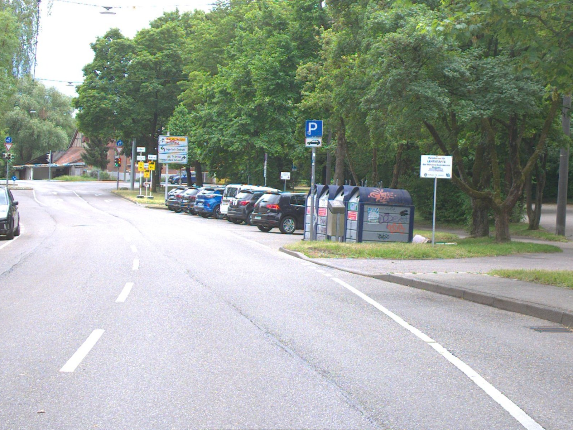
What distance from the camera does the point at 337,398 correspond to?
9097mm

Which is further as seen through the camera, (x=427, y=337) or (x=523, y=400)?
(x=427, y=337)

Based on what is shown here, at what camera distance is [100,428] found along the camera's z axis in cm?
792

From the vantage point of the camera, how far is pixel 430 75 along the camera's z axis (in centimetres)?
2769

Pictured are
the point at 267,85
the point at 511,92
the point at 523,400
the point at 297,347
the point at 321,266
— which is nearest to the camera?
the point at 523,400

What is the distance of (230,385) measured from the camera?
9.64 m

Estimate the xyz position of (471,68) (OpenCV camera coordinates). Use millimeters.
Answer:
(4377, -3429, 29046)

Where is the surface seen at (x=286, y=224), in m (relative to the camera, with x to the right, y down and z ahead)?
(-0.01, 0.33, 41.77)

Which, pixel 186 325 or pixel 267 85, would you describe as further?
pixel 267 85

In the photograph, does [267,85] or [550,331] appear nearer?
[550,331]

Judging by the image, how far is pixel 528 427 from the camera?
8.09m

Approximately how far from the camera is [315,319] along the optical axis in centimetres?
1434

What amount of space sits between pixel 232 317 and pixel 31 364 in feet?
14.0

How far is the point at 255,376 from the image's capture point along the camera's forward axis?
1009cm

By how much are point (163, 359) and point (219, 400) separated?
82.5 inches

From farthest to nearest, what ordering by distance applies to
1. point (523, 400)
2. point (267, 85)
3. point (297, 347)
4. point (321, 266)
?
point (267, 85)
point (321, 266)
point (297, 347)
point (523, 400)

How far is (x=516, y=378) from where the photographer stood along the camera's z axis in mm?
10149

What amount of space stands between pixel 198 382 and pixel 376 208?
2171cm

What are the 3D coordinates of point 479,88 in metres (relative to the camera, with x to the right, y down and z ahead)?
(4.59, -2.99, 29.23)

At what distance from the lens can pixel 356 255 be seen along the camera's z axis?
2643 cm

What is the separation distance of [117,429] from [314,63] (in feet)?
153

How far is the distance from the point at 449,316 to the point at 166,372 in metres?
5.56

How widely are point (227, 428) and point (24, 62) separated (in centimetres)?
5984
